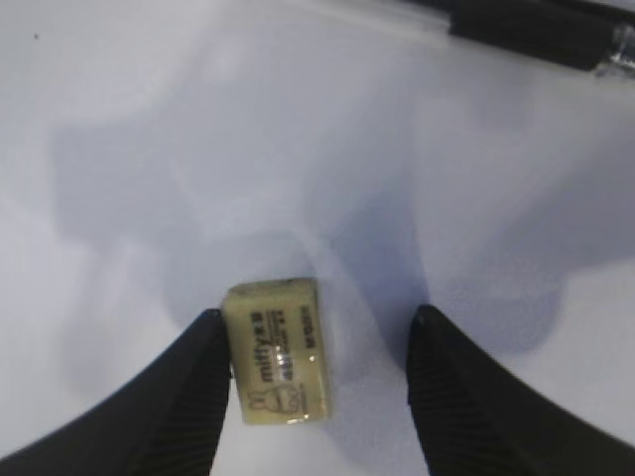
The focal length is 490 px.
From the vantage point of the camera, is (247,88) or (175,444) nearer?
(175,444)

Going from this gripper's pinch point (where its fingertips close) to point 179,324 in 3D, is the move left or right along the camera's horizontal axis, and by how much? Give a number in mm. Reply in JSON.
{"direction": "left", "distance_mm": 36}

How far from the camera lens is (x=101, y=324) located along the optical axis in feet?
0.426

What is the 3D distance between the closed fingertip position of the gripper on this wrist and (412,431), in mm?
41

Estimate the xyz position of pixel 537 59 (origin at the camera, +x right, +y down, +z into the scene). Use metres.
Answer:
(0.046, -0.034, 0.104)

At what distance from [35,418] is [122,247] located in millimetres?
61

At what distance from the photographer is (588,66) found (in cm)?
10.1

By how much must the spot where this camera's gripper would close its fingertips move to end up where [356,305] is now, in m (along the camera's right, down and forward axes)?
(0.010, -0.004, 0.001)

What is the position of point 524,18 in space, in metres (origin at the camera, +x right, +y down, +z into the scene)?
(0.041, -0.040, 0.098)

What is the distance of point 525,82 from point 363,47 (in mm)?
36

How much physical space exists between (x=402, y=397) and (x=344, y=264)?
1.53 inches

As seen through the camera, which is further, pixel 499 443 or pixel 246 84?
pixel 246 84

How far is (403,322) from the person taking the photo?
0.399 feet

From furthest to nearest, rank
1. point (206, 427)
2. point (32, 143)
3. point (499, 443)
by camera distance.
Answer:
1. point (32, 143)
2. point (206, 427)
3. point (499, 443)

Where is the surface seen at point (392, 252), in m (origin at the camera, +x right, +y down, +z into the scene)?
(0.018, 0.008, 0.117)

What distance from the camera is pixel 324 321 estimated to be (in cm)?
12.4

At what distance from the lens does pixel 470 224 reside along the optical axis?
0.114 meters

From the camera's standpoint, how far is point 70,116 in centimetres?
11.7

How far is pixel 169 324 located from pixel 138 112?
0.054 m

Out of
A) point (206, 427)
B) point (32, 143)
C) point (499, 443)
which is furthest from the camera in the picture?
point (32, 143)

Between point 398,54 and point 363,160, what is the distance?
24 millimetres

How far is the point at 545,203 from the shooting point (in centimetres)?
11.1

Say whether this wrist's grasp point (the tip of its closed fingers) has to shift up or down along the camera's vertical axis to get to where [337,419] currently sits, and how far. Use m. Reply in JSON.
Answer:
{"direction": "down", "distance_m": 0.028}

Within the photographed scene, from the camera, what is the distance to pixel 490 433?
0.069 m

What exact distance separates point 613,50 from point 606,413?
0.285ft

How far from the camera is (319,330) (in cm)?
11.4

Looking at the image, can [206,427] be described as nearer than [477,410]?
No
